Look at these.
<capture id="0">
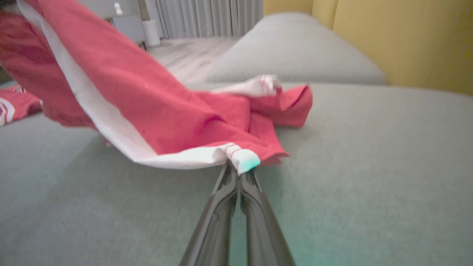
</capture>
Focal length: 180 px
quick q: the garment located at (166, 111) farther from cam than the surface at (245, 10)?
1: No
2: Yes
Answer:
1: No
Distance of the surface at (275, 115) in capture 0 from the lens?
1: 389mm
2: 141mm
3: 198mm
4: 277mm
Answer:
3: 198mm
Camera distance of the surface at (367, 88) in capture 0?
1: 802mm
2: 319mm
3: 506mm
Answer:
2: 319mm
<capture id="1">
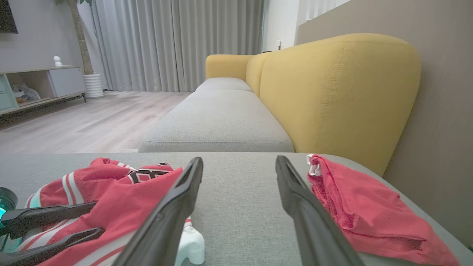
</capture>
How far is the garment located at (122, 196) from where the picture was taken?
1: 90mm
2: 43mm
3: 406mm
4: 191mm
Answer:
4: 191mm
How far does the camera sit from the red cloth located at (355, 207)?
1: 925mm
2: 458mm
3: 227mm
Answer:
3: 227mm
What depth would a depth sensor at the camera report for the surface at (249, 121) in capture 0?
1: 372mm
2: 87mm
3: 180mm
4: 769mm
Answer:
3: 180mm
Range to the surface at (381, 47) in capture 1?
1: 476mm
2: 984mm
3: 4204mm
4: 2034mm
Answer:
1: 476mm
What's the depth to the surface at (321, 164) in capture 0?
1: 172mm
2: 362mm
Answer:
1: 172mm
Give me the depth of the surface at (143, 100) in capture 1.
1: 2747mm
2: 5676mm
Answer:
1: 2747mm
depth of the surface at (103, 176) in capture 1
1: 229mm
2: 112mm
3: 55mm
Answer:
1: 229mm
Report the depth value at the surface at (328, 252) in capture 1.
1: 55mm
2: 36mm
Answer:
1: 55mm
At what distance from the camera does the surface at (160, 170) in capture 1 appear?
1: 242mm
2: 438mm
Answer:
1: 242mm
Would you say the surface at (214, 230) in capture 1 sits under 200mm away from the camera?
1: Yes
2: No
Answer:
2: No
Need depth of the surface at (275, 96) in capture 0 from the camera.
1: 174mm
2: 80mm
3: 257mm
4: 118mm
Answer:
1: 174mm
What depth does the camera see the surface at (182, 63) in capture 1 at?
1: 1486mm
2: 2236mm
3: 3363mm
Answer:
3: 3363mm
